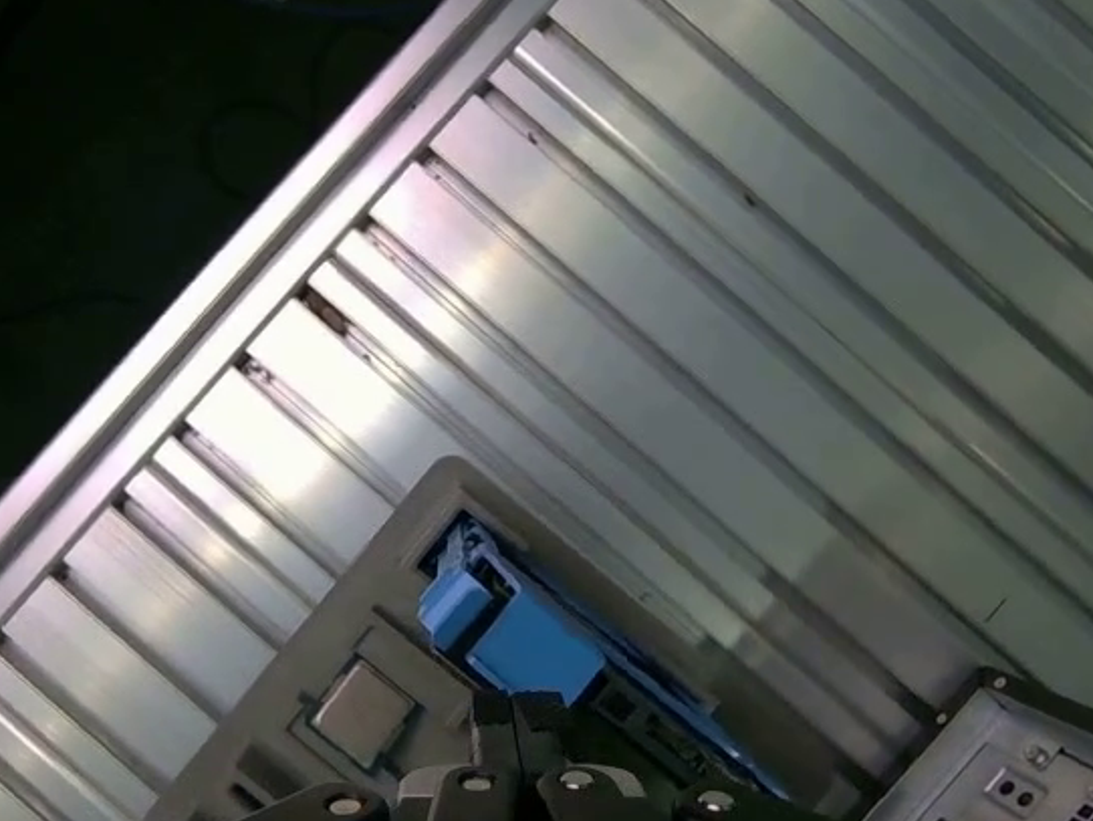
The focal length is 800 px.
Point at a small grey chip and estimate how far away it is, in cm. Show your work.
Location: (357, 705)
Endpoints: (337, 746), (389, 680)
Span in the image = √((389 - 337)² + (746 - 680)²) = 84 px
Real span ≈ 3.3 cm
Depth = focal length · real span / span in the image = 800 · 3.3 / 84 = 31.4 cm
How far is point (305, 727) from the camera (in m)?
0.33
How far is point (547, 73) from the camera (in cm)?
35.5
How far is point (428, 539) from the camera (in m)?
0.30
